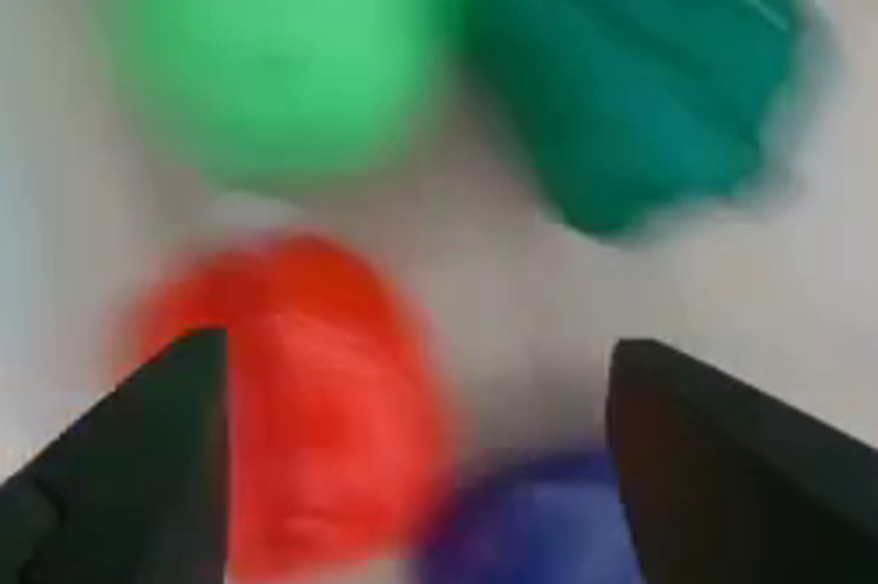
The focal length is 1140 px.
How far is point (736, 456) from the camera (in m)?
0.08
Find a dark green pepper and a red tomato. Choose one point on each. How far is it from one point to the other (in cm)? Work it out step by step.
Dark green pepper: at (641, 29), depth: about 16.5 cm
Red tomato: at (330, 372), depth: about 15.8 cm
Offset across the image: about 6.7 cm
Depth offset = 16.5 - 15.8 = 0.7 cm
Distance = sqrt(offset across the image^2 + depth offset^2) = sqrt(6.7^2 + 0.7^2) = 6.7 cm
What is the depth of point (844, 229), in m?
0.21
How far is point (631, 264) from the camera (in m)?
0.21
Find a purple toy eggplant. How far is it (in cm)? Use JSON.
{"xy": [526, 571], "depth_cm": 18.9}
